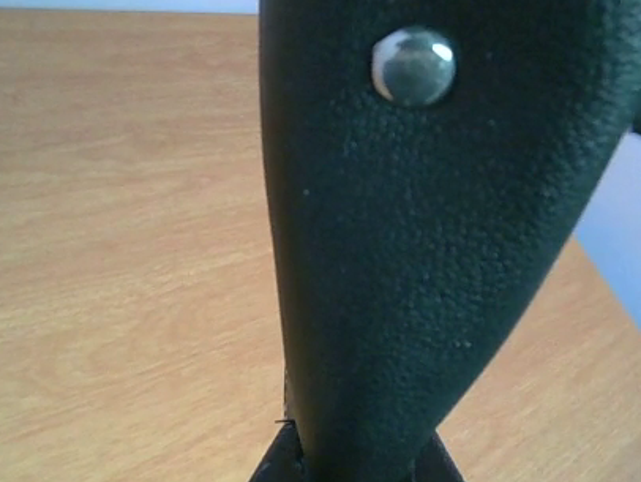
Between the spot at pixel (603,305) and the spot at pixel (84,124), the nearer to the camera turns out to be the spot at pixel (84,124).
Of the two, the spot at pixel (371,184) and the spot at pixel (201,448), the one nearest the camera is the spot at pixel (371,184).
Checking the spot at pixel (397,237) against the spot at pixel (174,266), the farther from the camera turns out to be the spot at pixel (174,266).
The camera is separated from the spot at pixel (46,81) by 568 mm.
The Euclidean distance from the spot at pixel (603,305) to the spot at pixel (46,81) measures 674 mm.
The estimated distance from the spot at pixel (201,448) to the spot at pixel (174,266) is 151 mm.
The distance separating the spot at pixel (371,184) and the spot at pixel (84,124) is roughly 557 mm.
